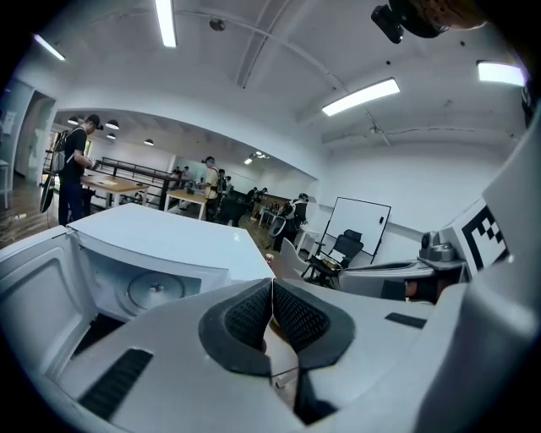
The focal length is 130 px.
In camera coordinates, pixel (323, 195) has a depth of 3.27 m.
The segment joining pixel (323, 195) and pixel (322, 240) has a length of 1.21 m.
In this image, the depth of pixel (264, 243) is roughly 3.26 m.
